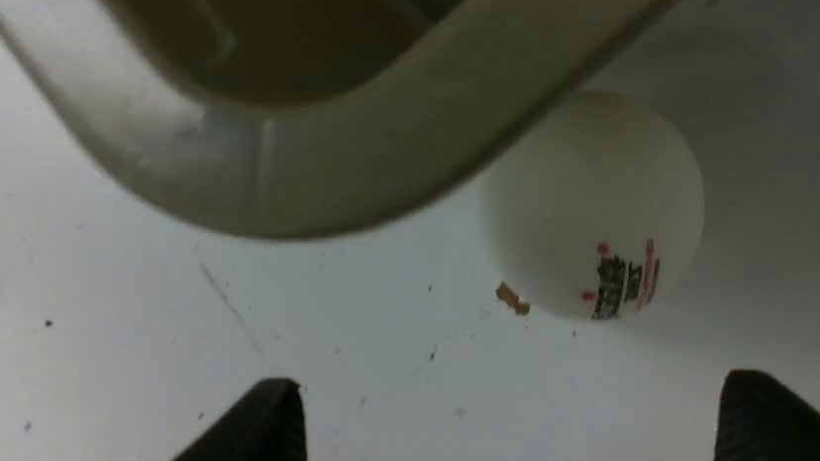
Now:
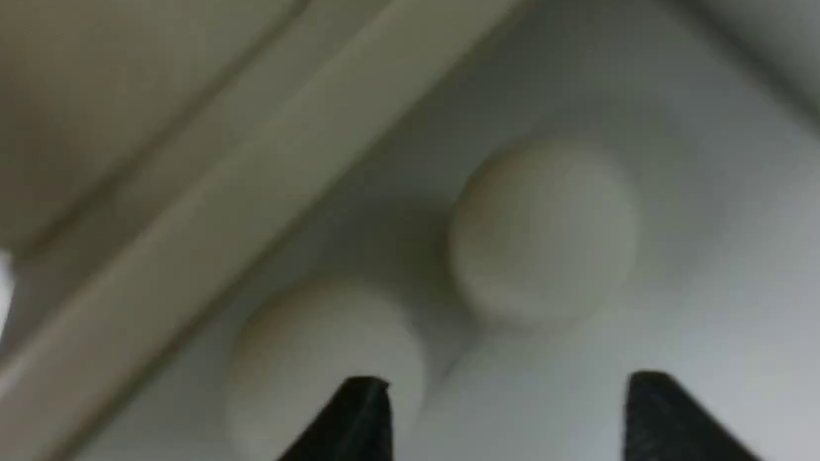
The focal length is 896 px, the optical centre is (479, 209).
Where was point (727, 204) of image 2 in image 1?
out of view
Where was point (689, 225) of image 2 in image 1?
out of view
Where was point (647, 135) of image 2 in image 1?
out of view
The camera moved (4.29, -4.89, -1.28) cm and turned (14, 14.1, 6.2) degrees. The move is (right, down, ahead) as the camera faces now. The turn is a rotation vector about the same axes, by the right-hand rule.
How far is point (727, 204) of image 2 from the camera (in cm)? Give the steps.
In image 1: out of view, so can't triangulate
Estimated depth ≈ 21.8 cm
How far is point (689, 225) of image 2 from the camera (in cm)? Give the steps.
In image 1: out of view, so can't triangulate
Estimated depth ≈ 21.6 cm
